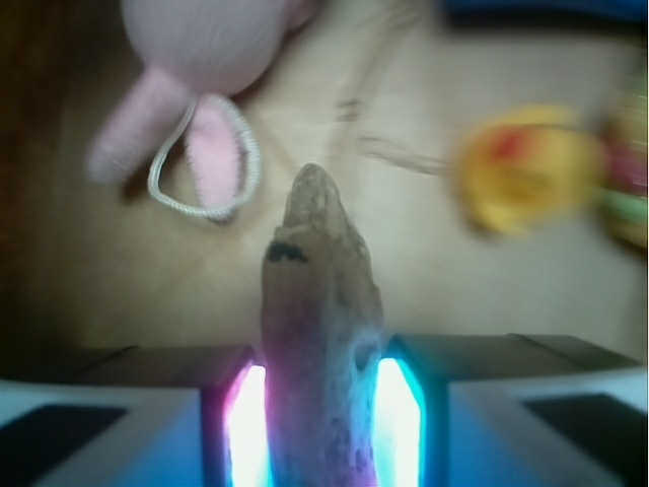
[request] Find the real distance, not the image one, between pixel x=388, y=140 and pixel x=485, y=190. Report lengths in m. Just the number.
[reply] 0.030
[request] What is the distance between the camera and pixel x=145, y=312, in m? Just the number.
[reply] 0.098
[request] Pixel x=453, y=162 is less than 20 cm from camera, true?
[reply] Yep.
